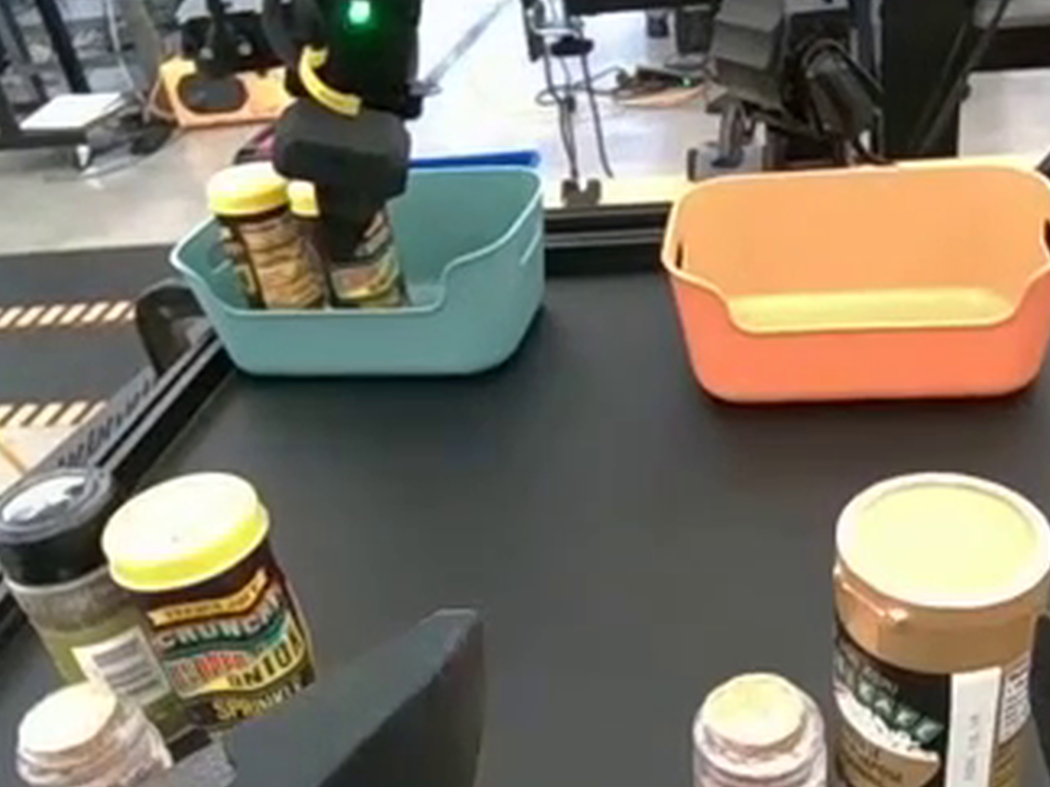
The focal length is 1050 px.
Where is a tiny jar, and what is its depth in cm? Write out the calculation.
Position in the image: (763, 762)
Endpoints: (695, 777), (824, 777)
Size in pixels = 824 − 695 = 129 px
Real size ≈ 3.9 cm
Distance = focal length × real size / size in pixels = 1050 × 3.9 / 129 = 31.7 cm
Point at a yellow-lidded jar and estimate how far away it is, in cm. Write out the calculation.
Position in the image: (186, 532)
Endpoints: (146, 629), (276, 564)
Size in pixels = √((276 − 146)² + (629 − 564)²) = 145 px
Real size ≈ 4.5 cm
Distance = focal length × real size / size in pixels = 1050 × 4.5 / 145 = 32.6 cm
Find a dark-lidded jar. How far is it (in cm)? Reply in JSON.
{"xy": [43, 526], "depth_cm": 35.0}
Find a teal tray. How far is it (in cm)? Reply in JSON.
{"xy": [468, 212], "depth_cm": 68.7}
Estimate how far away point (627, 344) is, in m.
0.64
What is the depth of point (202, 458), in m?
0.58
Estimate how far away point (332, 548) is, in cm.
50.0
